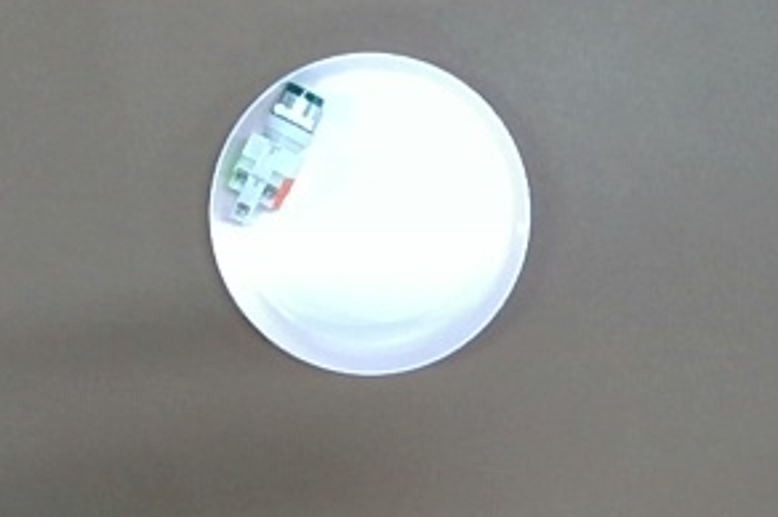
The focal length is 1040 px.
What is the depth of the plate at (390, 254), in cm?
59.8
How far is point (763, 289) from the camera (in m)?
0.609
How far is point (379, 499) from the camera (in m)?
0.630
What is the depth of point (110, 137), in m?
0.607
